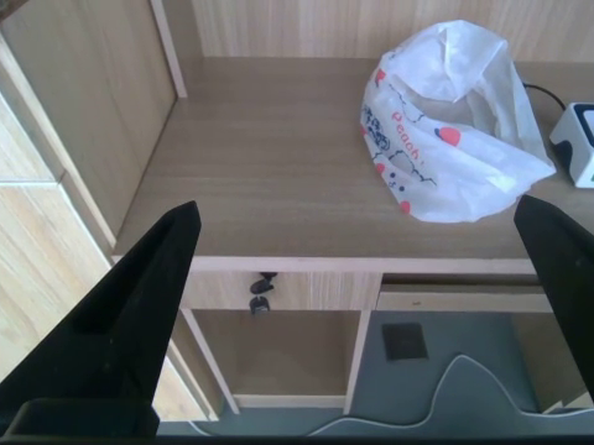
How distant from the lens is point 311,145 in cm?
59.4

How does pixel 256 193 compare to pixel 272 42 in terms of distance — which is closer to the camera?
pixel 256 193

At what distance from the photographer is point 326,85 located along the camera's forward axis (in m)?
0.70

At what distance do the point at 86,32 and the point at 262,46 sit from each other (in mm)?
382

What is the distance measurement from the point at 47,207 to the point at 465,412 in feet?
3.38

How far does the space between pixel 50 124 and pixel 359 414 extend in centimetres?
93.9

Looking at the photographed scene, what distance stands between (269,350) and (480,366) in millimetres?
580

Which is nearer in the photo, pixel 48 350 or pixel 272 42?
pixel 48 350

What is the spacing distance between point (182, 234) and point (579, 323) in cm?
10.8

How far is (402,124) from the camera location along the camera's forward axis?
0.49 metres

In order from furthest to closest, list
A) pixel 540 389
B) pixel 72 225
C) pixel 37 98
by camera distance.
pixel 540 389 > pixel 72 225 > pixel 37 98

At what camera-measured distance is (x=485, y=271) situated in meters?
0.47

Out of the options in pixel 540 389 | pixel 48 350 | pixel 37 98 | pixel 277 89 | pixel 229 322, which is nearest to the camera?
pixel 48 350

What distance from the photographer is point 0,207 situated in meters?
0.42

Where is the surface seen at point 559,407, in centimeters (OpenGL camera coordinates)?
(63.4, -44.6, -93.4)

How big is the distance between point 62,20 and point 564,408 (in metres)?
1.28

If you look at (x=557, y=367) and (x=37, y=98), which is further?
(x=557, y=367)

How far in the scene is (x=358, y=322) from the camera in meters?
0.67

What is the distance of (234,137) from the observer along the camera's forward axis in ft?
2.00

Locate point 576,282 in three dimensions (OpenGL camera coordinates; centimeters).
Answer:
(6.9, -1.5, -9.6)

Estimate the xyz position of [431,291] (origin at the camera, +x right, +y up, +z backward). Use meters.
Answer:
(0.182, -0.093, -0.539)

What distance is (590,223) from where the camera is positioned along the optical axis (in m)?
0.49

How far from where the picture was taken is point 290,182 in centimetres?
54.4
